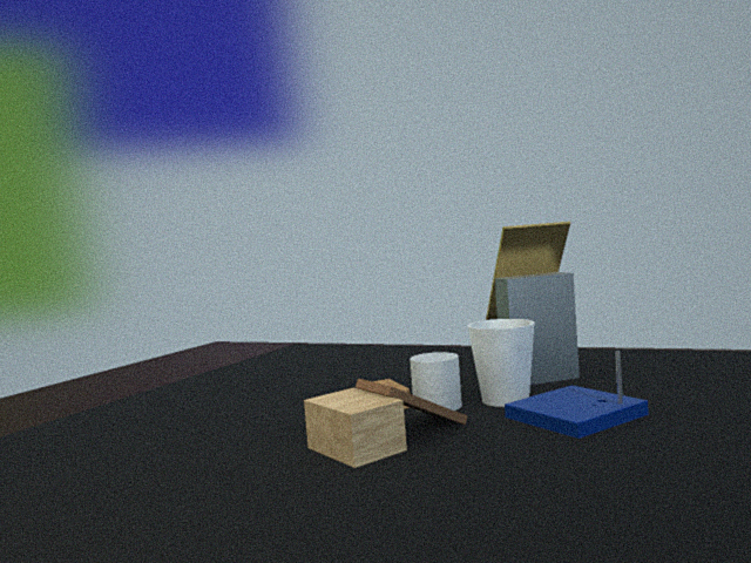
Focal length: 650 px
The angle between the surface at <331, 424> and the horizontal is 90 degrees.
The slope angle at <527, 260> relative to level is 59 degrees.
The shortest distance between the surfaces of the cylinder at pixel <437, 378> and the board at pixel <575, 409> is 7 cm.
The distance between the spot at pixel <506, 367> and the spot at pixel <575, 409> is 11 cm.
